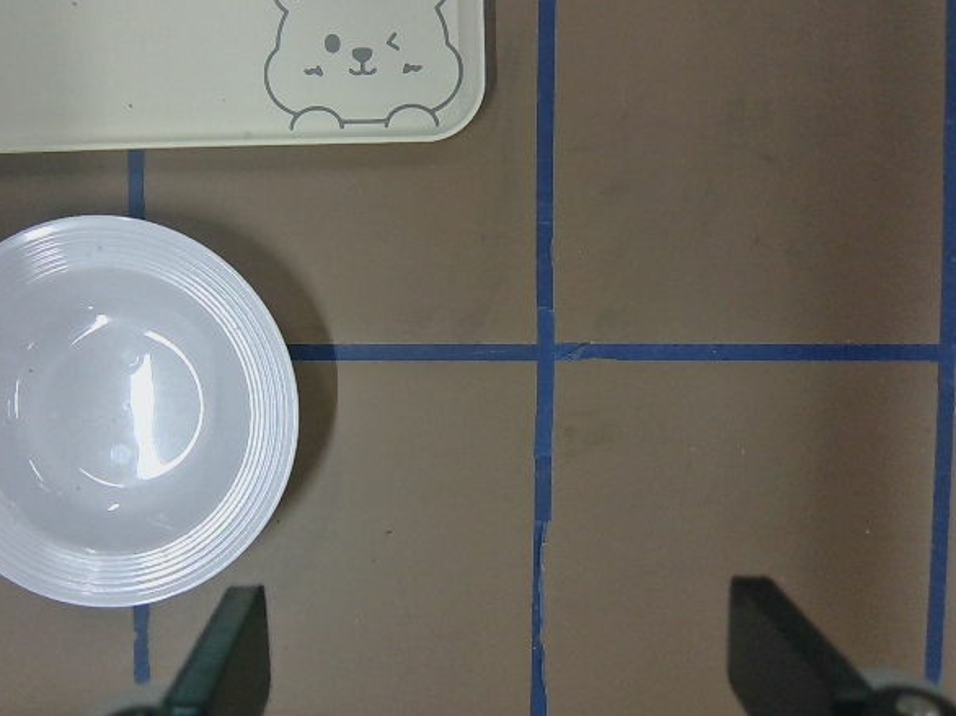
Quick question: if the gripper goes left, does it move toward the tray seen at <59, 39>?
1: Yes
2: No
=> 1
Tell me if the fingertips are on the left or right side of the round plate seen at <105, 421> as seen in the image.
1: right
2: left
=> 1
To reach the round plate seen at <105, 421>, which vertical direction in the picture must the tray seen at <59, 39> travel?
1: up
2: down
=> 2
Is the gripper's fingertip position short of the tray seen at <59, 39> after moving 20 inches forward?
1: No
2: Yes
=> 1
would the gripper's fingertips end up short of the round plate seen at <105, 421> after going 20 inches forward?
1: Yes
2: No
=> 2
